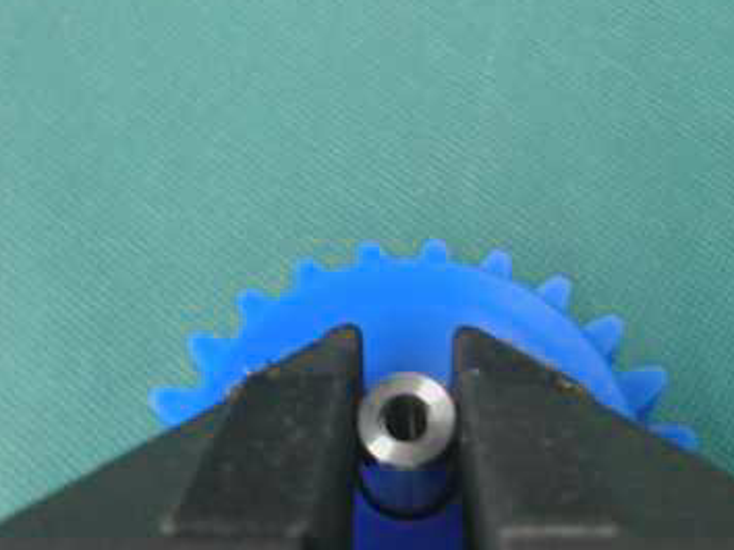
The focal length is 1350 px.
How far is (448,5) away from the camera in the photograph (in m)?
0.252

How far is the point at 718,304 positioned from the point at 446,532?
0.082 m

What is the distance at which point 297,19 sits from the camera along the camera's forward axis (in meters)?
0.252

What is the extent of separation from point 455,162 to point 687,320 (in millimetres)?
49

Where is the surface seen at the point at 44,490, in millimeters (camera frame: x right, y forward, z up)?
(-51, 215, -34)

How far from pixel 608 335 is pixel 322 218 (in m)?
0.064

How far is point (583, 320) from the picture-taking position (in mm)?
223

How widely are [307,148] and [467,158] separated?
0.093 ft

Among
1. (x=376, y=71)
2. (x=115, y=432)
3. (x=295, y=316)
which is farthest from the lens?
(x=376, y=71)

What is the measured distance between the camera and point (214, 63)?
0.817 ft

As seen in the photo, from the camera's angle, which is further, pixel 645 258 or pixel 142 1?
pixel 142 1

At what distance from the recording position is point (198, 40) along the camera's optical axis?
9.90 inches

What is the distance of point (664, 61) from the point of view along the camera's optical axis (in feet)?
0.801

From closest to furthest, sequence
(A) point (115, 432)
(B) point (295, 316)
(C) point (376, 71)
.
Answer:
1. (B) point (295, 316)
2. (A) point (115, 432)
3. (C) point (376, 71)

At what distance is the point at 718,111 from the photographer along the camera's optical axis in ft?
0.785

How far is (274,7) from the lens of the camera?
254 millimetres

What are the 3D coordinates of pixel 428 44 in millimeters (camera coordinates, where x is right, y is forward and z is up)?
(11, 248, 42)

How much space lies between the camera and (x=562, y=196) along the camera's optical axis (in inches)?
9.18

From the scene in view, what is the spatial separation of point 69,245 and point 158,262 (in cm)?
1.6

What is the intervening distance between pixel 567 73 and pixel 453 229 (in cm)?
3.8

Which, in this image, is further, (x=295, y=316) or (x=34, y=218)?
(x=34, y=218)

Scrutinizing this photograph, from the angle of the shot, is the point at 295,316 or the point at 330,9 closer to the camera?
the point at 295,316

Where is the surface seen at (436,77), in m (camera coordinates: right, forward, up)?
(0.013, 0.245, 0.036)
